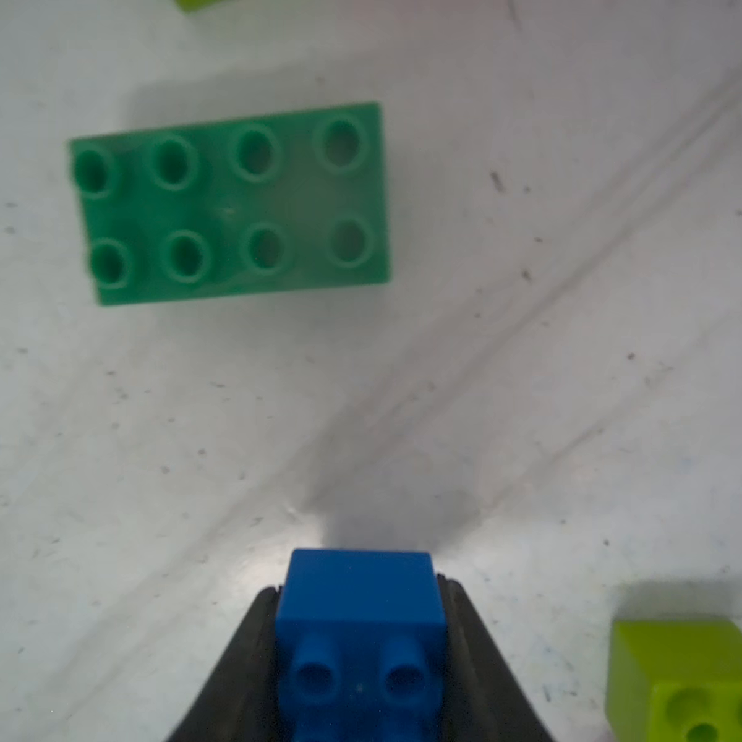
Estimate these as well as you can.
[request] gripper axis vs the dark green two-by-four brick near x=230, y=202: inside 5 centimeters?
[reply] Nope
[request] I'm teleoperating. How do I nudge the gripper in its own frame to get to the lime brick near x=699, y=681?
[reply] Right 8.1 centimeters, down 1.8 centimeters and back 0.4 centimeters
[request] Is the blue brick near x=359, y=617 less than 3.4 centimeters from the gripper's fingertips?
[reply] Yep
